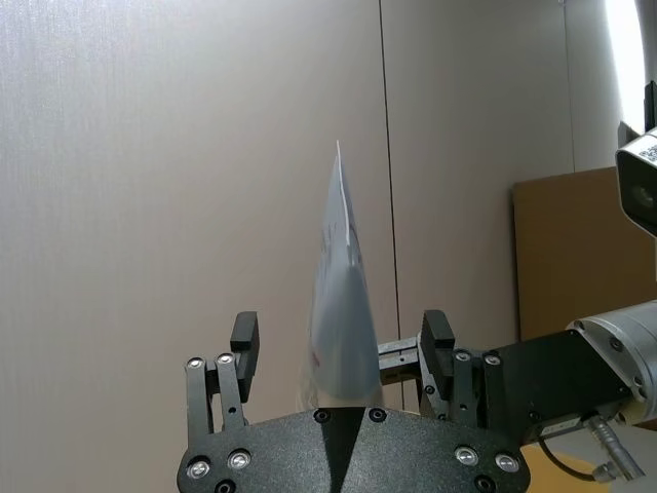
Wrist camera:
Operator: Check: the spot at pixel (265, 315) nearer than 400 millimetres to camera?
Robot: No.
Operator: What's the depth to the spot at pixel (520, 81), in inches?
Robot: 40.0 inches.
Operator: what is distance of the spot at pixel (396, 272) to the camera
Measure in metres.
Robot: 0.658 metres.
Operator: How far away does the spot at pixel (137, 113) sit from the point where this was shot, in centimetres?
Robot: 39.1 centimetres.
